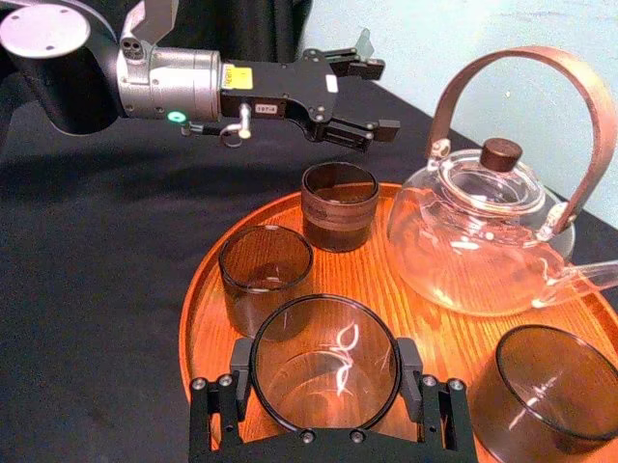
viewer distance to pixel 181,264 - 0.345 meters
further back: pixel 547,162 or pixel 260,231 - pixel 547,162
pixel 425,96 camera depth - 0.636 meters
